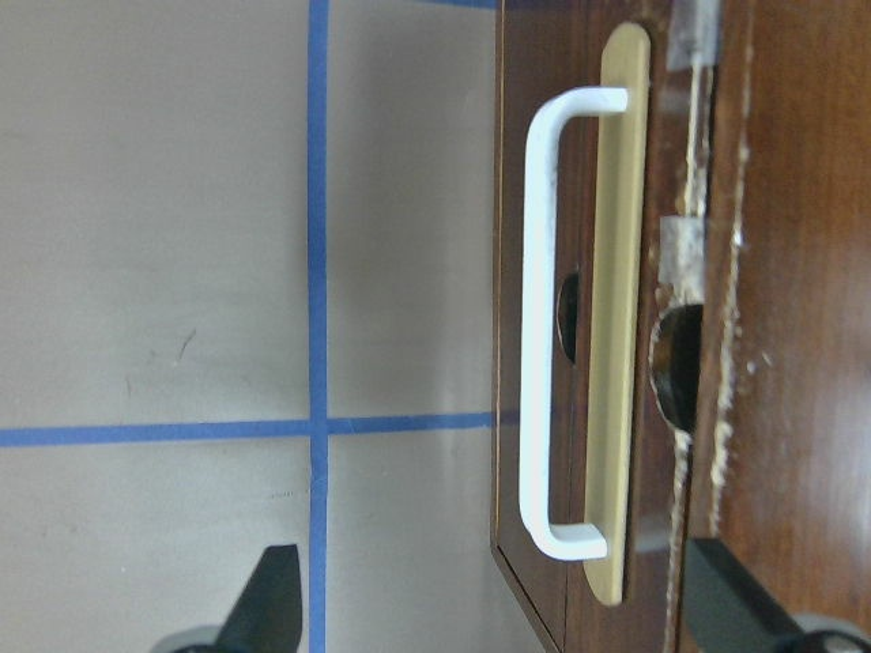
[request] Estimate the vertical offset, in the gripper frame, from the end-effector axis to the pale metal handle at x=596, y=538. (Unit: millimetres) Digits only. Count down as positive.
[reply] 29
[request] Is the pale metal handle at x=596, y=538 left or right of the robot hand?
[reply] right
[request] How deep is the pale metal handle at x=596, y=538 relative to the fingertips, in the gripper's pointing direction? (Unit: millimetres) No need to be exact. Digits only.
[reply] 72
